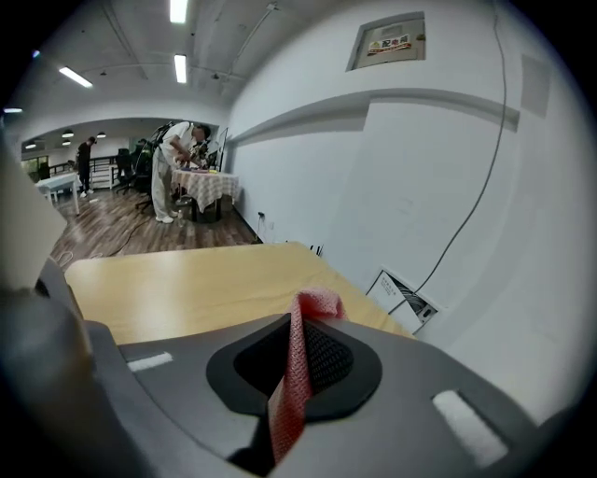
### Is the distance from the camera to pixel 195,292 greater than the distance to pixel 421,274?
No.

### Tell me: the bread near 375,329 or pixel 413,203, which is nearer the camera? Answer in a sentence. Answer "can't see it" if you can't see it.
can't see it

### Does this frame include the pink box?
No.

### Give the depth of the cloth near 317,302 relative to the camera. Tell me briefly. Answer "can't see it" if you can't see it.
Approximately 9.2 cm.

